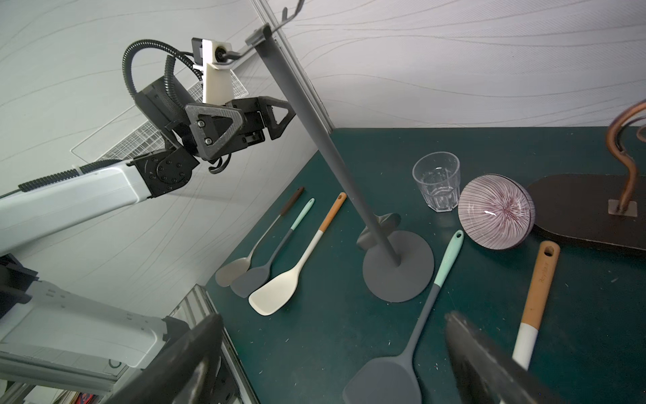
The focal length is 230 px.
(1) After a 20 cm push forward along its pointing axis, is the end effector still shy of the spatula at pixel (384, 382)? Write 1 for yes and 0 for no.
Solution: 0
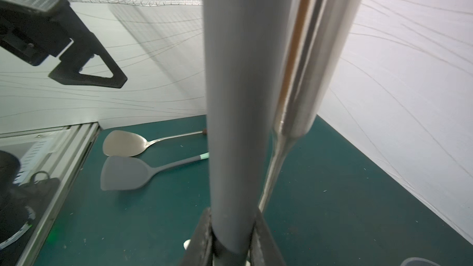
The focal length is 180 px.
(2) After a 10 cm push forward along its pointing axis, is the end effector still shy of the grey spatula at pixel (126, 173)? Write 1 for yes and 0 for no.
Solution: 1
